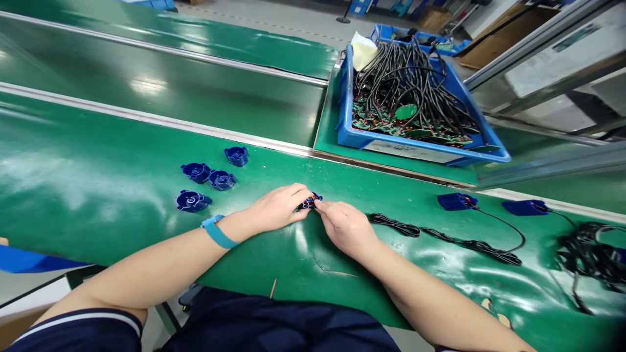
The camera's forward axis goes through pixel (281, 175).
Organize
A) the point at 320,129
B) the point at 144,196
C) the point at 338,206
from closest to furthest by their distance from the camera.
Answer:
the point at 338,206
the point at 144,196
the point at 320,129

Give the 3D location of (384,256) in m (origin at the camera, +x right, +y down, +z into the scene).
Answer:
(0.155, 0.161, 0.231)

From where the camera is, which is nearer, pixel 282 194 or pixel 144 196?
pixel 282 194

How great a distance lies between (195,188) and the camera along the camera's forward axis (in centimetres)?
35.1

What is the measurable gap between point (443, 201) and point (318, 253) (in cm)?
37.5

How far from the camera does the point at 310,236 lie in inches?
12.24

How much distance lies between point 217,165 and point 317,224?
29.5 cm

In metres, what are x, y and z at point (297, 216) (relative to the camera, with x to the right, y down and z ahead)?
(0.028, 0.101, 0.290)

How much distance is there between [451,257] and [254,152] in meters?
0.558

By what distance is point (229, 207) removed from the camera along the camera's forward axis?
33.7 cm

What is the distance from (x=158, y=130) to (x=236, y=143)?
21.1cm

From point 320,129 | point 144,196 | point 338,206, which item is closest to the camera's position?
point 338,206

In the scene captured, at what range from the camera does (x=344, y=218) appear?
0.790 feet

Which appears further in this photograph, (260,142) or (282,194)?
(260,142)

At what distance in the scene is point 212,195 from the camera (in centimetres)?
34.9

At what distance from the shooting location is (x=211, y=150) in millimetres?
400

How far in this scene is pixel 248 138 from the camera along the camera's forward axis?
425 mm

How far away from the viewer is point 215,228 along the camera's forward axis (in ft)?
0.825

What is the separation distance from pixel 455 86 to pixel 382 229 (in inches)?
24.24

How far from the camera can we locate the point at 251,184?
364mm

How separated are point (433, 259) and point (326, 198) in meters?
0.280

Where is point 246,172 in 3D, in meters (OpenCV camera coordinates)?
(-0.087, -0.010, 0.376)
